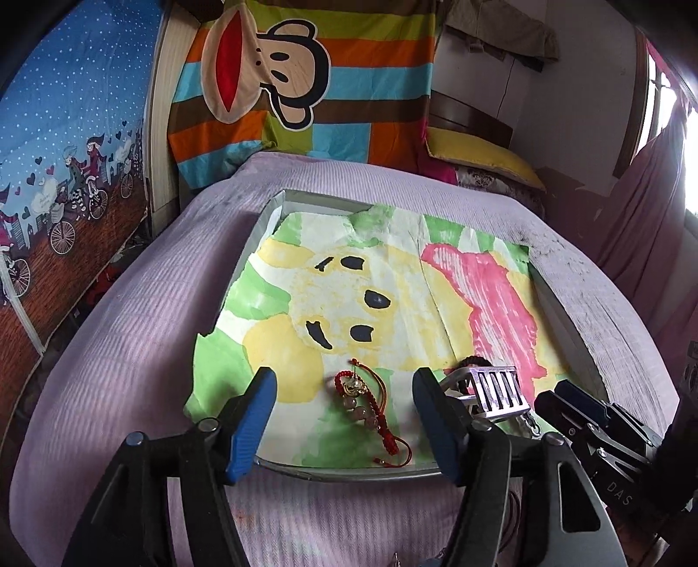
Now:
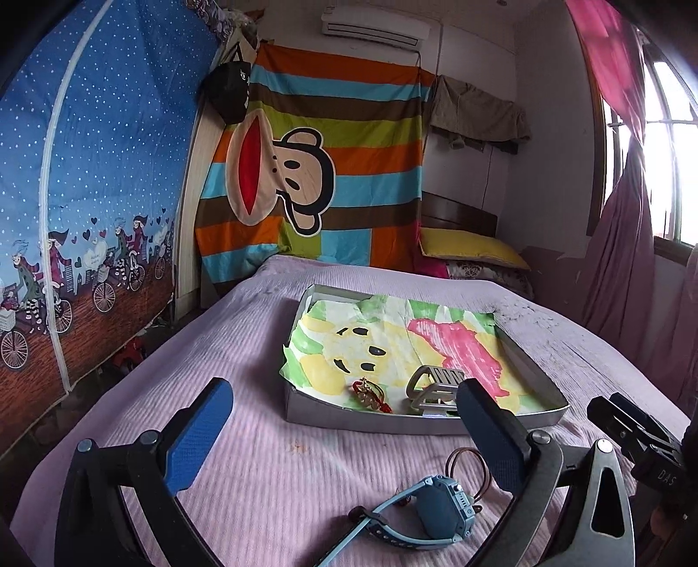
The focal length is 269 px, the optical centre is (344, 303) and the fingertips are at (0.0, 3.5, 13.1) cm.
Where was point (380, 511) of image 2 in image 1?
out of view
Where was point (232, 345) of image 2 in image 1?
[140, 319]
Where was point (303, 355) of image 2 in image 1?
[253, 324]
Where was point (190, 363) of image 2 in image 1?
[84, 365]
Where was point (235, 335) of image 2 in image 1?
[150, 294]
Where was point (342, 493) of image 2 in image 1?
out of view
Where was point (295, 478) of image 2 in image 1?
out of view
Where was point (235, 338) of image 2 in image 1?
[149, 300]
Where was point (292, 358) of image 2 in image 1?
[222, 346]
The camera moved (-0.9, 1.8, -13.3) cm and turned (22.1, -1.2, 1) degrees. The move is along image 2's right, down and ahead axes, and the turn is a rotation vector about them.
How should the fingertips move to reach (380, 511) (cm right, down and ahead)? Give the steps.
In image 1: out of view, so can't triangulate
Depth ≈ 14.4 cm
Right of the camera ≈ 2.5 cm
Down from the camera ≈ 14.4 cm
From the fingertips = (right, down, depth) - fingertips = (2.5, 14.4, 14.4) - (0.0, 3.5, 13.1) = (2.5, 10.9, 1.3) cm
Is that point where the fingertips would close? no
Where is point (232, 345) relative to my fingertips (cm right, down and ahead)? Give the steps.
In image 1: (140, 319)
Lens distortion: too large to triangulate
Depth ≈ 25.0 cm
Right of the camera ≈ -11.2 cm
Down from the camera ≈ 4.2 cm
From the fingertips = (right, down, depth) - fingertips = (-11.2, 4.2, 25.0) - (0.0, 3.5, 13.1) = (-11.2, 0.7, 11.9) cm
Is that point where the fingertips would close? no
